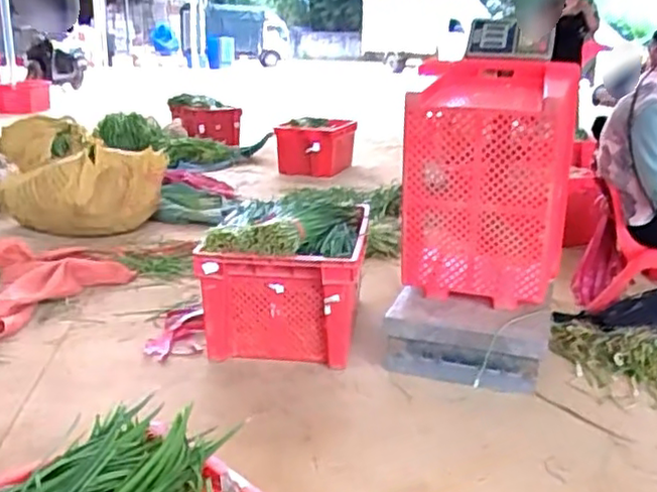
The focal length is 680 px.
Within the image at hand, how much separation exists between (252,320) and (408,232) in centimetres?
49.1

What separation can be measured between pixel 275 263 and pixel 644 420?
38.54 inches

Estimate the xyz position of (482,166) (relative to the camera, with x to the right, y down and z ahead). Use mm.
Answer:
(385, -198, 1701)

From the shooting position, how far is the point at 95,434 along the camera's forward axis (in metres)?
0.882

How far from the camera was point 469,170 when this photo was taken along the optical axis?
171.5 centimetres

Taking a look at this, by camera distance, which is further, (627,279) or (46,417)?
(627,279)

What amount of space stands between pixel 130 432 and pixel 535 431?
97.2 centimetres

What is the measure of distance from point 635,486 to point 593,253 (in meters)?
1.106

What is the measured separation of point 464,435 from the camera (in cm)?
153.5

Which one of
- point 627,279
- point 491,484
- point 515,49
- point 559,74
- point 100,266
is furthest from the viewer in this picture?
point 100,266

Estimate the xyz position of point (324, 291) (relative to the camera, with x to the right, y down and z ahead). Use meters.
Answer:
(-0.009, 0.119, 1.755)

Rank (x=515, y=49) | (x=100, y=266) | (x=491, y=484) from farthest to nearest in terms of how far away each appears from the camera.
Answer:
(x=100, y=266) > (x=515, y=49) > (x=491, y=484)

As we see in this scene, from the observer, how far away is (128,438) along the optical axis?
0.892m

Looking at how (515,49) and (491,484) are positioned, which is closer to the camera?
(491,484)

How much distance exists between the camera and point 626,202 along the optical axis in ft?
6.919

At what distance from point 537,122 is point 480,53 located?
49.5cm

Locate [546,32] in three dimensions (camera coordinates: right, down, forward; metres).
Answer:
(0.592, -0.578, 1.839)

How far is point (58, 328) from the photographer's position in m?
2.076

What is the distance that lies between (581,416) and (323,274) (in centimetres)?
70.7

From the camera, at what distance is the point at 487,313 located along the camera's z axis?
1.790 metres

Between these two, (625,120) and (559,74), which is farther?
(625,120)

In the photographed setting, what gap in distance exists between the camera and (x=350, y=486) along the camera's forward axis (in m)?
1.344

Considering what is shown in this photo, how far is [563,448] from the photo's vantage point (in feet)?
4.804
